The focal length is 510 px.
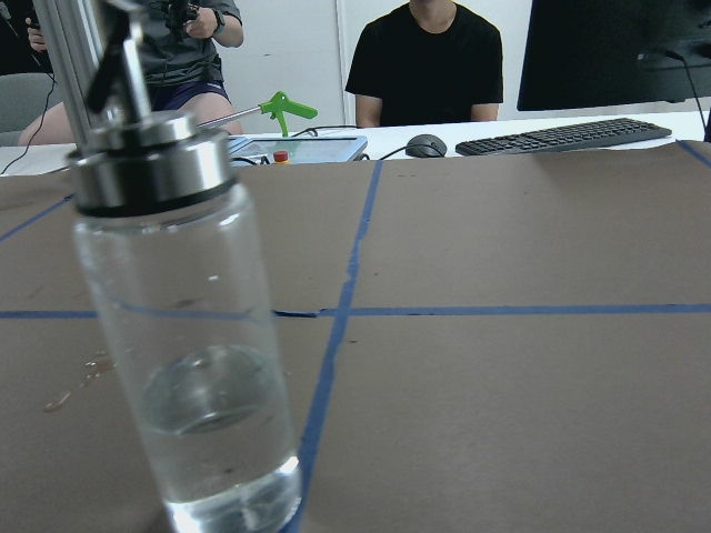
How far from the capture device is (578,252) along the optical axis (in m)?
0.44

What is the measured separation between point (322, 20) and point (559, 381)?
2427 mm

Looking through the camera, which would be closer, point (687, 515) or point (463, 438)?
point (687, 515)

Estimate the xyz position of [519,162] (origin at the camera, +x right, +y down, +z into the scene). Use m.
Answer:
(0.216, -0.136, 0.684)

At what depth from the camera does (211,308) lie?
0.18m

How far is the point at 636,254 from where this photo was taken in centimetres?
42.8

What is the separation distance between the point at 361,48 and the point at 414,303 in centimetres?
142.7

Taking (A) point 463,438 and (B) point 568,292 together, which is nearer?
(A) point 463,438

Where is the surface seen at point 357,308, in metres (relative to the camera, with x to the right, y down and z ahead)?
(0.000, 0.032, 0.384)

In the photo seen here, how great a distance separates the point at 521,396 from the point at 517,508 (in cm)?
7.3

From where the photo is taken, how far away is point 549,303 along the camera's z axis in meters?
0.37

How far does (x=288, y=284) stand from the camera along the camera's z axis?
0.42 metres

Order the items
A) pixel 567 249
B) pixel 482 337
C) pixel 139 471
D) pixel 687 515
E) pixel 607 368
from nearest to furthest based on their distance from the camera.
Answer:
pixel 687 515
pixel 139 471
pixel 607 368
pixel 482 337
pixel 567 249

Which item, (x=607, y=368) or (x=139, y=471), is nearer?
(x=139, y=471)

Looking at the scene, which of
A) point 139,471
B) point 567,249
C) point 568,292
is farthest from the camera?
point 567,249

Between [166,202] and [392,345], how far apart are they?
20.9 cm

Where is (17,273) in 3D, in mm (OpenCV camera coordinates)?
(-318, 8, 480)

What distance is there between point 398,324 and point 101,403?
193mm

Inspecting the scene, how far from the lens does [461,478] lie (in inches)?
9.51

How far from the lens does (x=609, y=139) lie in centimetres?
105.8

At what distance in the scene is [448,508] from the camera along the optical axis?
0.748 ft

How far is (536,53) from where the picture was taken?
2.445 ft

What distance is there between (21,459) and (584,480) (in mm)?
284
